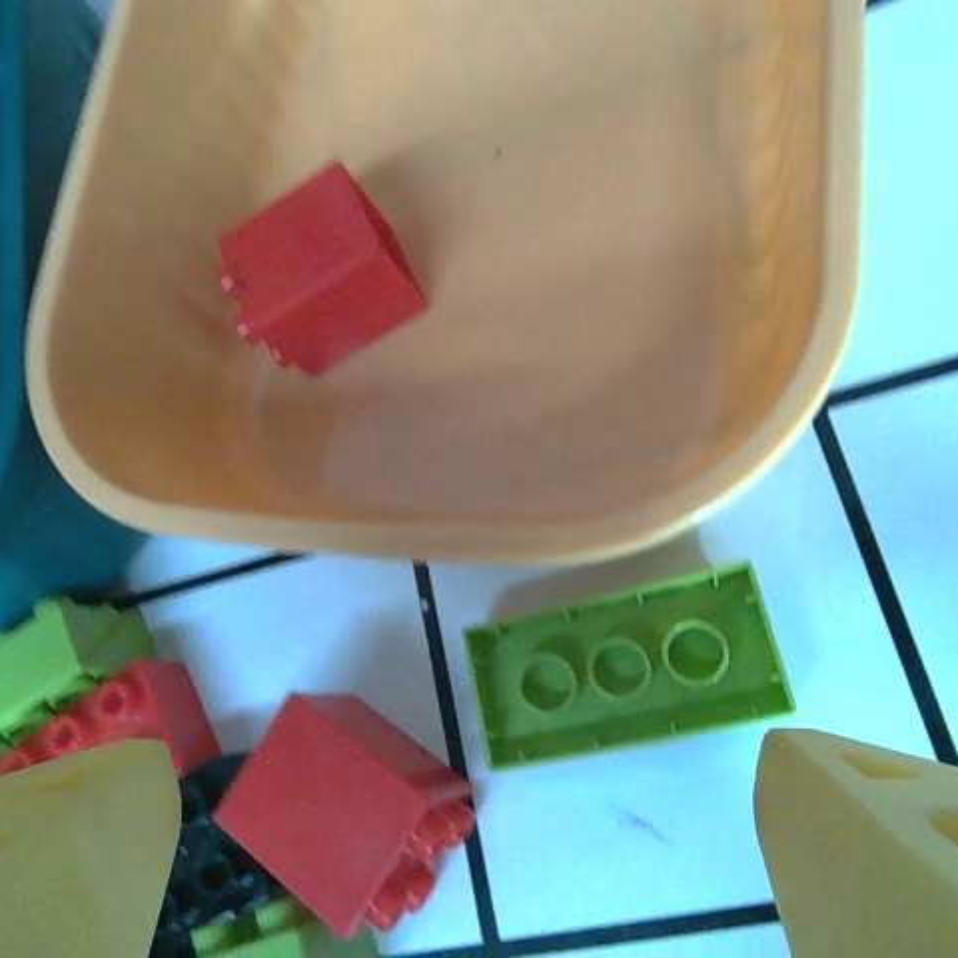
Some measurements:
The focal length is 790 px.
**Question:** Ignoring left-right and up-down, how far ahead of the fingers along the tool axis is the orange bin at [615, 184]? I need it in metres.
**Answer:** Approximately 0.151 m.

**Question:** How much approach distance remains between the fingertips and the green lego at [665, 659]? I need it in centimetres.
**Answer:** I'd say 6.2 cm.

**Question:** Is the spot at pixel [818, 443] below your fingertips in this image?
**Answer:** No.

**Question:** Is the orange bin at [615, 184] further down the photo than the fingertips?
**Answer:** No.

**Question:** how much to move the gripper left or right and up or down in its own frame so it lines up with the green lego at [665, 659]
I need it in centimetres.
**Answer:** Shift 4.4 cm to the right and 3.2 cm down.

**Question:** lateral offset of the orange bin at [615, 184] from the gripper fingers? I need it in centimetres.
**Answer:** 4.2 cm to the right.

